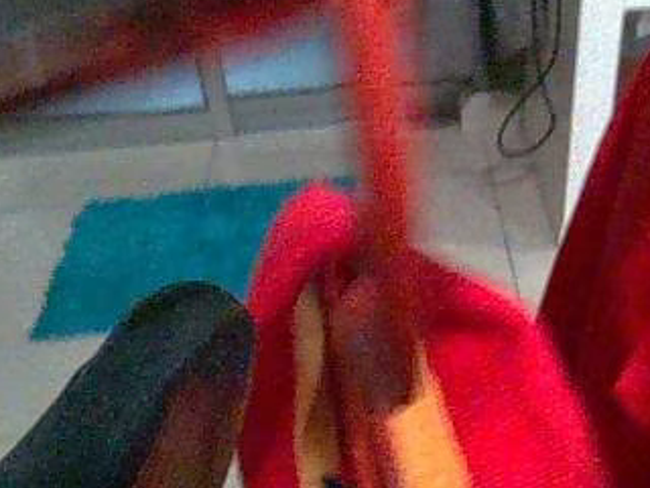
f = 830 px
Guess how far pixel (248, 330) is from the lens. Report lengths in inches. 4.0
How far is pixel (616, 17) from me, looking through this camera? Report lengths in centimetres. 94.5
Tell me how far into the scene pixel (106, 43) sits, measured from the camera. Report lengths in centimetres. 7.4
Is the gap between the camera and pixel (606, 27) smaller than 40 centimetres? No.
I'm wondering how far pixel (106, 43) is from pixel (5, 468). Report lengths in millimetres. 37
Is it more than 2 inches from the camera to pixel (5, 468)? Yes.
